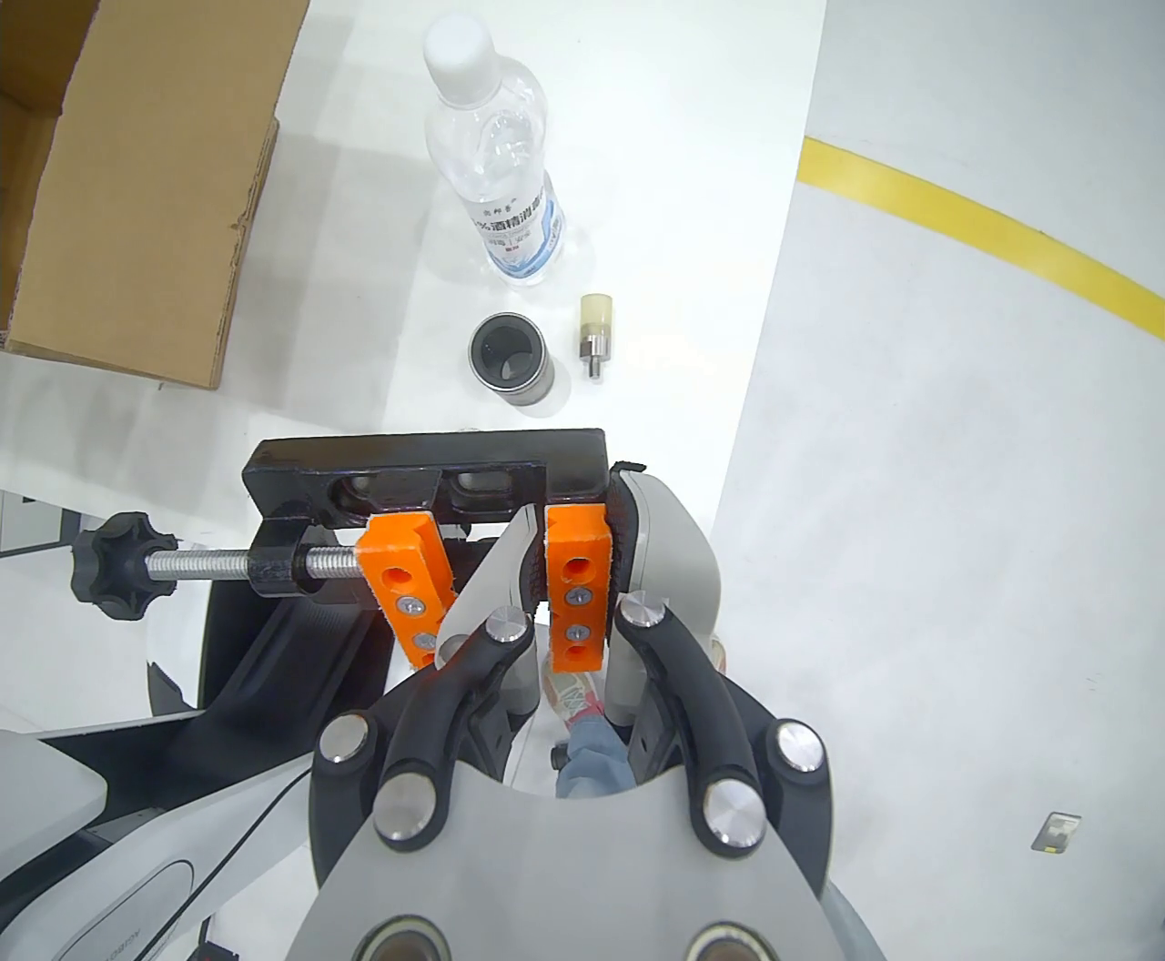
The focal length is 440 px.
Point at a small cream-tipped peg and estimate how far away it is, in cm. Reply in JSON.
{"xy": [593, 330], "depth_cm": 33.7}
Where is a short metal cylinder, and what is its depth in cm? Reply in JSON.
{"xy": [511, 357], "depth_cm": 32.7}
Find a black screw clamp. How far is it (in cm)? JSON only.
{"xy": [430, 464], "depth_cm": 11.9}
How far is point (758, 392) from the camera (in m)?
0.958
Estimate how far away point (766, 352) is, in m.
0.955
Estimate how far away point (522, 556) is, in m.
0.106
